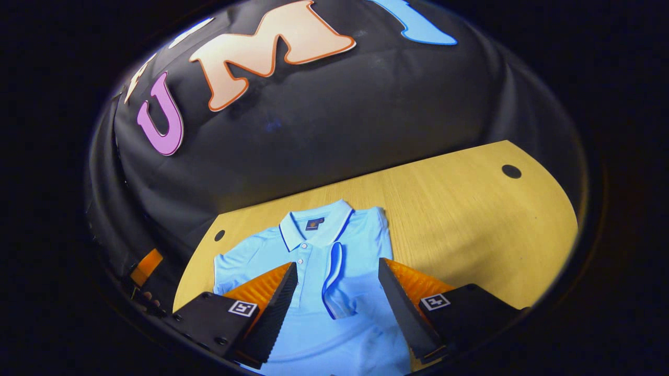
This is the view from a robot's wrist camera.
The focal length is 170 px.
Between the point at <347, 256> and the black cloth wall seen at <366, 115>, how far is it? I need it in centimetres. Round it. Around 31 cm, point to point.
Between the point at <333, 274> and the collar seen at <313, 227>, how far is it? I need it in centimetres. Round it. Around 14 cm, point to point.
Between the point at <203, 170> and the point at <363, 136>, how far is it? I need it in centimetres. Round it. Around 47 cm, point to point.
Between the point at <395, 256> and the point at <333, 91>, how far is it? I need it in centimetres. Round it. Around 36 cm, point to point.
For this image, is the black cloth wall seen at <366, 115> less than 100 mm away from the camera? no
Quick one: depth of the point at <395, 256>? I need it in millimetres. I'd say 229 mm.
